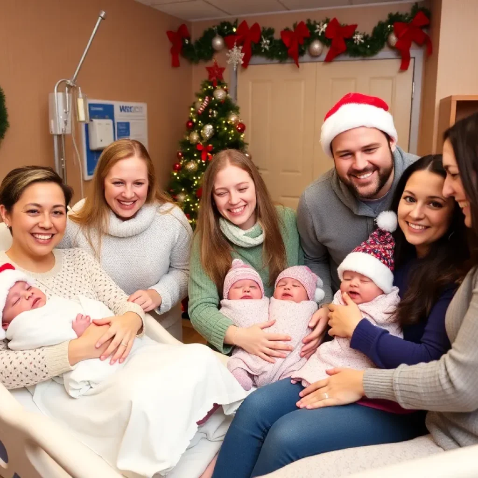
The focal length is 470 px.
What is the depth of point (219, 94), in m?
4.129
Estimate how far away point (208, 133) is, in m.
4.117
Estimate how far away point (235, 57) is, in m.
4.430
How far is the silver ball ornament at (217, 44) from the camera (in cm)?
450.4
